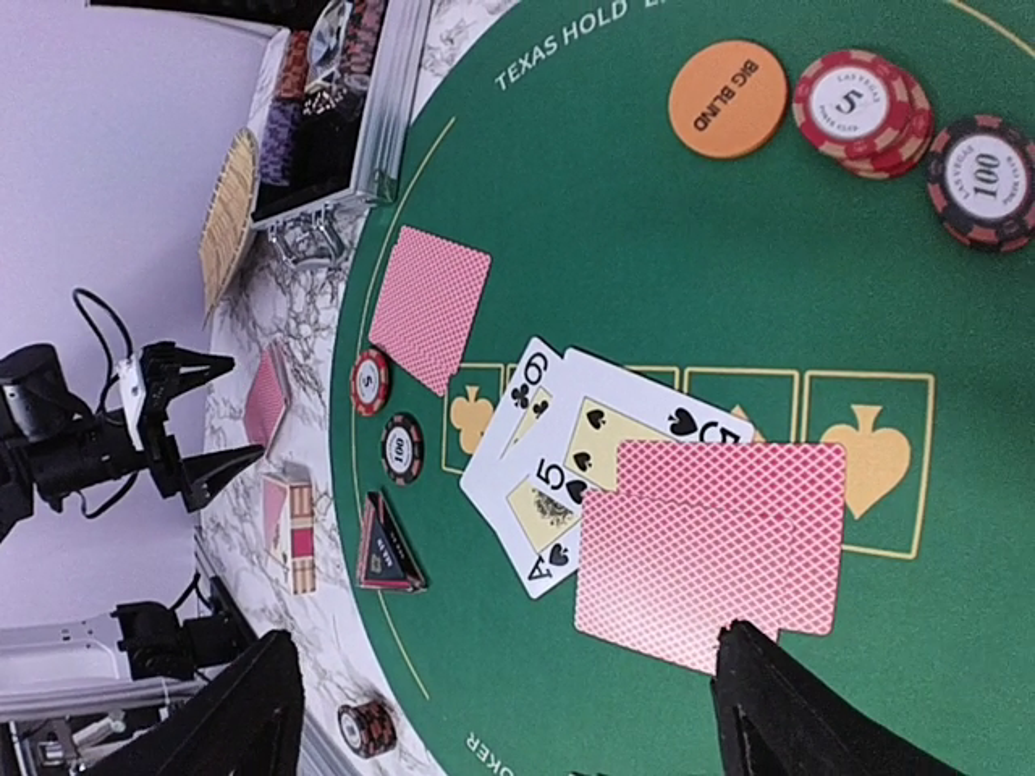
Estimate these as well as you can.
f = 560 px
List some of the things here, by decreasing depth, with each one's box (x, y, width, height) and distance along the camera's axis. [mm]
red playing card: [244, 344, 45, 110]; 486 mm
red playing card: [262, 477, 26, 74]; 420 mm
playing card box: [262, 474, 55, 121]; 402 mm
poker chip case: [87, 0, 345, 267]; 388 mm
red poker chip: [351, 349, 39, 68]; 335 mm
black poker chip: [338, 700, 60, 58]; 318 mm
black poker chip: [382, 412, 43, 75]; 313 mm
black triangular object: [359, 493, 68, 99]; 312 mm
red playing card: [370, 226, 122, 170]; 303 mm
white playing card: [498, 349, 256, 167]; 220 mm
red playing card: [576, 491, 216, 183]; 196 mm
green poker mat: [330, 0, 705, 776]; 167 mm
red playing card: [618, 441, 228, 194]; 159 mm
red poker chip: [792, 50, 122, 110]; 138 mm

